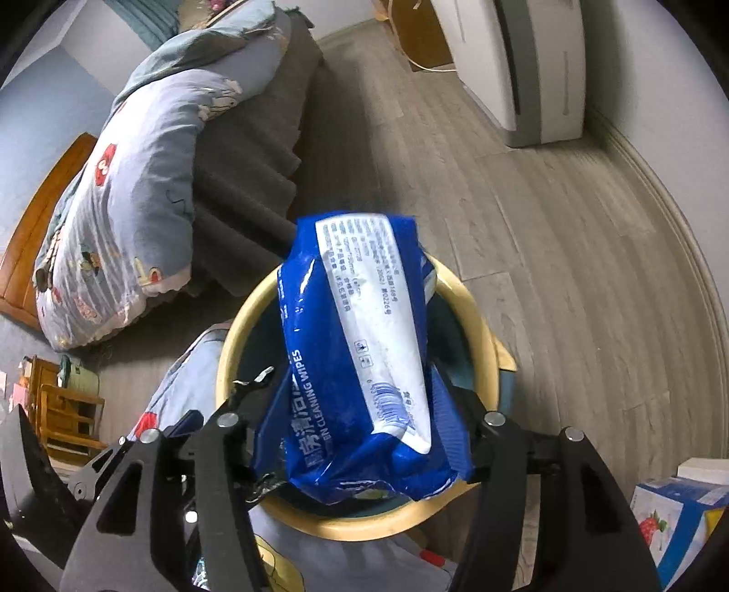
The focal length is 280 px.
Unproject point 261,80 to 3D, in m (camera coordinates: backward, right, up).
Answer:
(-0.450, -0.218, 0.480)

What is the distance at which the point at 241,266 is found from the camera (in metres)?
0.460

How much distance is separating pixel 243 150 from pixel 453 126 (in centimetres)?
55.2

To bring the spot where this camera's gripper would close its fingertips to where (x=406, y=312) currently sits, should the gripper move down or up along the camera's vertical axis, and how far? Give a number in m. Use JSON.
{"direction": "up", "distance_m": 0.031}

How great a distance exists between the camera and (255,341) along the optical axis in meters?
0.284

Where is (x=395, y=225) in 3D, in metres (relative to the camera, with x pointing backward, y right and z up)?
(-0.125, 0.016, 0.034)

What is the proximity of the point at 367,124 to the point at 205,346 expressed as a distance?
819 millimetres

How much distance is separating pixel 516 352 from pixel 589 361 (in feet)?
0.436

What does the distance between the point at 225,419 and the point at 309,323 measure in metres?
0.051

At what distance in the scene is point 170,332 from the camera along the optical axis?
0.799m

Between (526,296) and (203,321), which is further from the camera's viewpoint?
(203,321)

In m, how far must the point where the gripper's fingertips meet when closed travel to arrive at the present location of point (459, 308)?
0.098

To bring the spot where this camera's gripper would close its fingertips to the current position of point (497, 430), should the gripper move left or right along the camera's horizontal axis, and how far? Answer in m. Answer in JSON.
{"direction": "right", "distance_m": 0.038}

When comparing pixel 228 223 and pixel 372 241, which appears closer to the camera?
pixel 372 241

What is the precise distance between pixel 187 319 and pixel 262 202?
1.781ft

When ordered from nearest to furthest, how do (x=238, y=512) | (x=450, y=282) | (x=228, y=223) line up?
(x=238, y=512)
(x=450, y=282)
(x=228, y=223)

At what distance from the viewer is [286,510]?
177mm

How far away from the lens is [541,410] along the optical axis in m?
0.338

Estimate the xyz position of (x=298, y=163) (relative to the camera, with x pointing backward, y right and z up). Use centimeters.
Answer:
(-58.3, -14.5, 31.3)

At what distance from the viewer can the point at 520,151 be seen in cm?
52.2

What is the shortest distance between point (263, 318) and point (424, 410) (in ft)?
0.735

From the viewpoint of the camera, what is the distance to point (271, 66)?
0.494m

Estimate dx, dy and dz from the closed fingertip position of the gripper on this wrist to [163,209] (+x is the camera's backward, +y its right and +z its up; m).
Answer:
(-0.114, -0.220, 0.136)

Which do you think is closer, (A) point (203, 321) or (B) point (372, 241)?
(B) point (372, 241)

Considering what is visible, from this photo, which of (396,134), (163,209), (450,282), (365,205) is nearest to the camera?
(450,282)

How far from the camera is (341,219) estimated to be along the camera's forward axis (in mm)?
122

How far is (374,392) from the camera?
107mm
